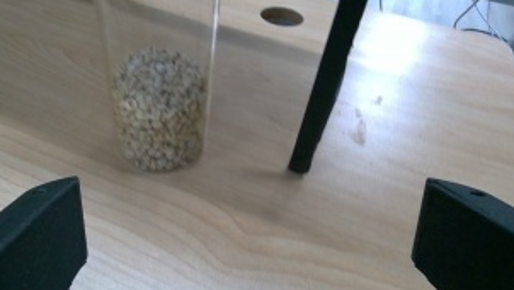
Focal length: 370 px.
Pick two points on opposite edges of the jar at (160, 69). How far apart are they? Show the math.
True span ≈ 5.9 cm
Edge pixels: (106, 69), (211, 69)
Span in the image = 211 − 106 = 105 px
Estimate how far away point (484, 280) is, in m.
0.076
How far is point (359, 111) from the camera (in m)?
0.312
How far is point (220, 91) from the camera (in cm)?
31.6
